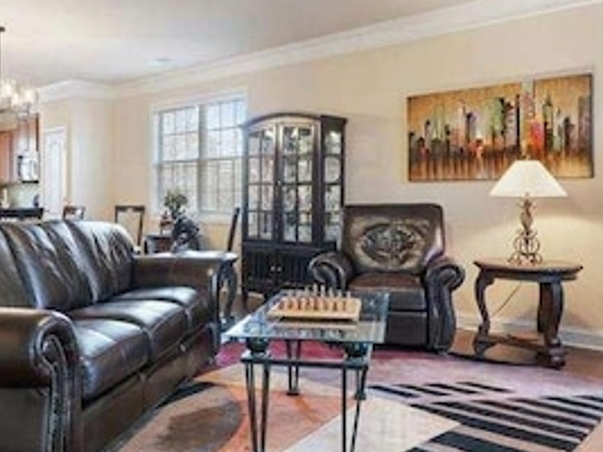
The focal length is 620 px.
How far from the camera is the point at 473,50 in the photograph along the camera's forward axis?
4896mm

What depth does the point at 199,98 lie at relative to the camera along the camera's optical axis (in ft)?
23.7

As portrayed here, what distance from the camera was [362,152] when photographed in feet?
18.5

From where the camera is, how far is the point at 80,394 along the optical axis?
2270mm

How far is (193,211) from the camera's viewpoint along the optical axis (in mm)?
7478

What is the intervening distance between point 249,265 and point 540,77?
309 cm

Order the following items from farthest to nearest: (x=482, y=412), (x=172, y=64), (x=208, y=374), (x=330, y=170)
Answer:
(x=172, y=64) > (x=330, y=170) > (x=208, y=374) > (x=482, y=412)

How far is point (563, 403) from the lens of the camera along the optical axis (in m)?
3.28

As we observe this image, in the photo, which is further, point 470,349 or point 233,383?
point 470,349

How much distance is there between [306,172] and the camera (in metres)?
5.72

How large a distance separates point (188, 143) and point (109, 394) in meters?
5.35

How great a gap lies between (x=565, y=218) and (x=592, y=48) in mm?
1214

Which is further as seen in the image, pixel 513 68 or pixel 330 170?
pixel 330 170

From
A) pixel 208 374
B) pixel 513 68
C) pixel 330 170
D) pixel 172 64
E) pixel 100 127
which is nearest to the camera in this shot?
pixel 208 374

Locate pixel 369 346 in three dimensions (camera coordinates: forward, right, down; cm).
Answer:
(256, 28, 48)

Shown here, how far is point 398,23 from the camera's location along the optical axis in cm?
524

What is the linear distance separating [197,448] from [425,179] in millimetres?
3236

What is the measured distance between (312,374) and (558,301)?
5.46ft

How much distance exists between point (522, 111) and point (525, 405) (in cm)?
233

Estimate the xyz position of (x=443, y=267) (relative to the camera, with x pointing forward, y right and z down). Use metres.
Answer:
(4.26, 0.97, 0.27)

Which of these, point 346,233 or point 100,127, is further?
point 100,127

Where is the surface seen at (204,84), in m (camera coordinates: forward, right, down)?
(7.14, -1.13, -1.66)

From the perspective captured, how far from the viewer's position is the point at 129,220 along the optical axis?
27.0ft
